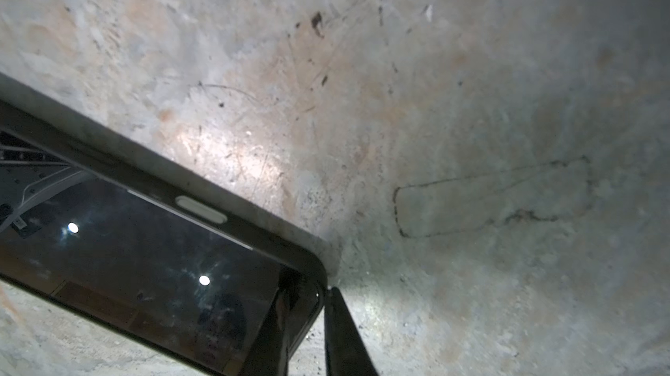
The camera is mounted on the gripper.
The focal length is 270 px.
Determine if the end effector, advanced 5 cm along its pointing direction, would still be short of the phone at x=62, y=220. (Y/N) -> N
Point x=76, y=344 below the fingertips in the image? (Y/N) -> Y.
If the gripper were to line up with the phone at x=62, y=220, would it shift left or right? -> Confirmed: left.
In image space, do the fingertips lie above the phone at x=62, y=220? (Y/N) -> N.
